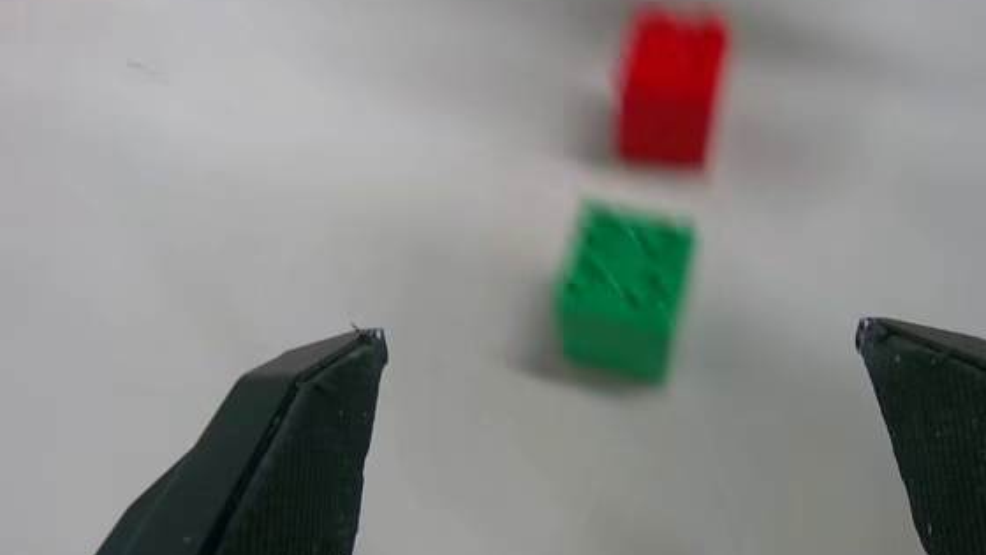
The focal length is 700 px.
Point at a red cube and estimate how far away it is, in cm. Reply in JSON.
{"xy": [675, 51], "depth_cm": 20.9}
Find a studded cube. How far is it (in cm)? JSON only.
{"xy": [620, 289], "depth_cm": 16.8}
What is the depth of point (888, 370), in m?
0.10
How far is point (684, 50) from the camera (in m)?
0.21
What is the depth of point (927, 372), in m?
0.09
